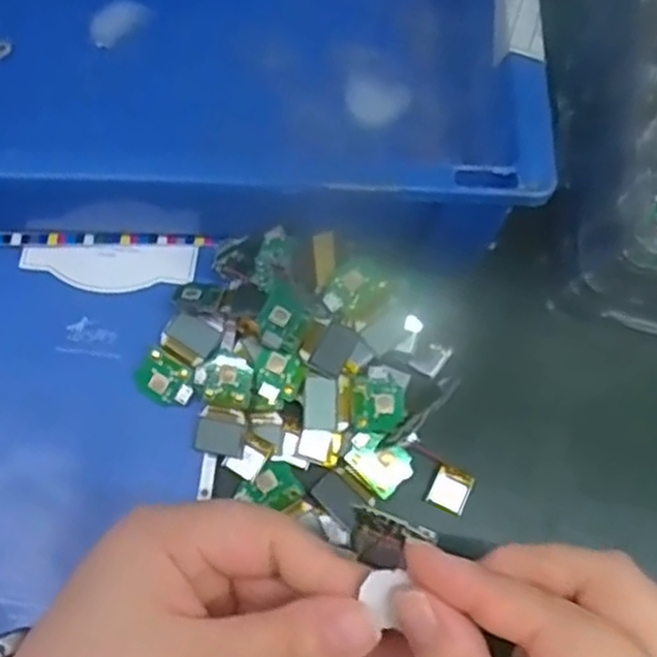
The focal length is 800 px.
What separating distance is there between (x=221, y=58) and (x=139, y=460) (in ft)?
0.612

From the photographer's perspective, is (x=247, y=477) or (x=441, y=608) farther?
(x=247, y=477)

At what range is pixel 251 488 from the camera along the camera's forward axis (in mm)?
311

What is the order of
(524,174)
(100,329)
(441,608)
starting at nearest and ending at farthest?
(441,608) → (524,174) → (100,329)

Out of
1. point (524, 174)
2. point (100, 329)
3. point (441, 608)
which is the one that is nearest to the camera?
point (441, 608)

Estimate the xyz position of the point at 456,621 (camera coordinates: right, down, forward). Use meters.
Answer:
(0.034, 0.079, 0.220)

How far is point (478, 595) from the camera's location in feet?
0.722

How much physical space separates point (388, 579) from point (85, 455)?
0.142 m

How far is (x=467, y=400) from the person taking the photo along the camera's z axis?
1.104 ft

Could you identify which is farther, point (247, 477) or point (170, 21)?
point (170, 21)

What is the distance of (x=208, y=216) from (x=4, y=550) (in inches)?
6.41

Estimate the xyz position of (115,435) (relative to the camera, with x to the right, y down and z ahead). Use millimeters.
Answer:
(-86, 43, 313)

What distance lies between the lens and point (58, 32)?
36.9cm

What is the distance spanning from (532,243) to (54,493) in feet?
0.739

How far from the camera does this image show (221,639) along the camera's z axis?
0.217m

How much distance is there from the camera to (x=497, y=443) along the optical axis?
0.332 meters

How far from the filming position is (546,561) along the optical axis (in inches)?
9.23

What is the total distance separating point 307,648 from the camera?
218 millimetres

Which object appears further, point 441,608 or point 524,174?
point 524,174

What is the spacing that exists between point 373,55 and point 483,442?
0.592 ft

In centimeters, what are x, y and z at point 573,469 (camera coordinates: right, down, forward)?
(9.6, 5.6, 33.0)

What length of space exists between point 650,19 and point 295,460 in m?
0.217

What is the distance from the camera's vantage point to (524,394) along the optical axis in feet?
1.112
